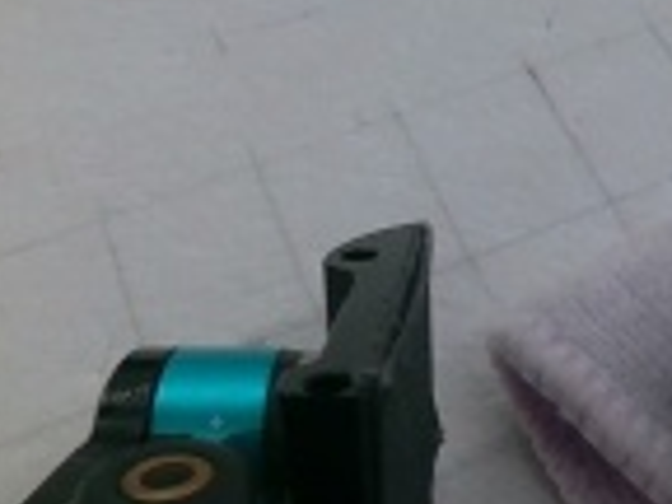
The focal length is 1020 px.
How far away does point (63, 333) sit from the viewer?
12.5 cm

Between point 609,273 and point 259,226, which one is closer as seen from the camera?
point 609,273

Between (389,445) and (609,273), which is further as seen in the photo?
(609,273)

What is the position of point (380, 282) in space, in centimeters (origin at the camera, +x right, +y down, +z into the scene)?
(0.4, 0.3, 8.8)

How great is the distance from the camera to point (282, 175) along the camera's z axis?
13.4 cm

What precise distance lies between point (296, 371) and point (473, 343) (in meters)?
0.04

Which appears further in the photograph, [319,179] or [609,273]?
[319,179]

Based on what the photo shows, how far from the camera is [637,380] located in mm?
94

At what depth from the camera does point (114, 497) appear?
0.232 feet

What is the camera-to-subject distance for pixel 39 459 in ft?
0.39

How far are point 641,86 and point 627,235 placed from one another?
0.088 feet

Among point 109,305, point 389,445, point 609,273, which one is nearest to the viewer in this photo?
point 389,445

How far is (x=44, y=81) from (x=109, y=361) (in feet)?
0.14

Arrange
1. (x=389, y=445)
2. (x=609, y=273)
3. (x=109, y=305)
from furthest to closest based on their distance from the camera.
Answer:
(x=109, y=305) → (x=609, y=273) → (x=389, y=445)

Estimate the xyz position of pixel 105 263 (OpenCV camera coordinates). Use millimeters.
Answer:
(-27, 1, 130)

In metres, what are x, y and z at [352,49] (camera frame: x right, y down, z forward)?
(0.003, -0.028, 0.144)

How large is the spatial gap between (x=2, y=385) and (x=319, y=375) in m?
0.06

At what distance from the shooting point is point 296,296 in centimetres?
12.5

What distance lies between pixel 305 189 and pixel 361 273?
0.144 feet

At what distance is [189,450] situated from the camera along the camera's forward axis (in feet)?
0.25

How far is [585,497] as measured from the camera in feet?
0.31

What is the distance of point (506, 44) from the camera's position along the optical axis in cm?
14.2
